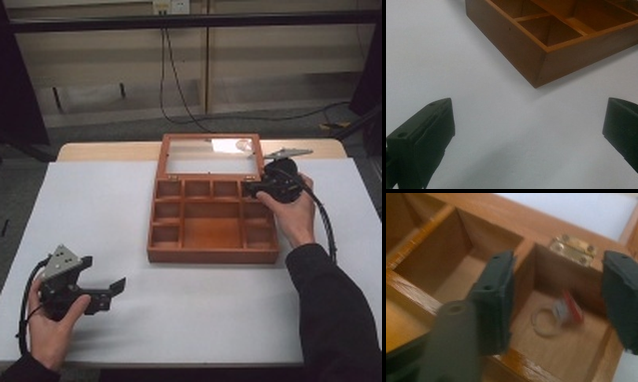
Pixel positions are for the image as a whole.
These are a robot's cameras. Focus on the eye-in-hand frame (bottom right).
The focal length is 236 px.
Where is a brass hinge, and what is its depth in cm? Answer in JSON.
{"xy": [571, 248], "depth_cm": 13.6}
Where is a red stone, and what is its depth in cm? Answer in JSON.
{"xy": [555, 316], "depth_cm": 16.0}
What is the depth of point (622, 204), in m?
0.190
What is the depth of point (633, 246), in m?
0.139
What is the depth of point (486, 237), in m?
0.166
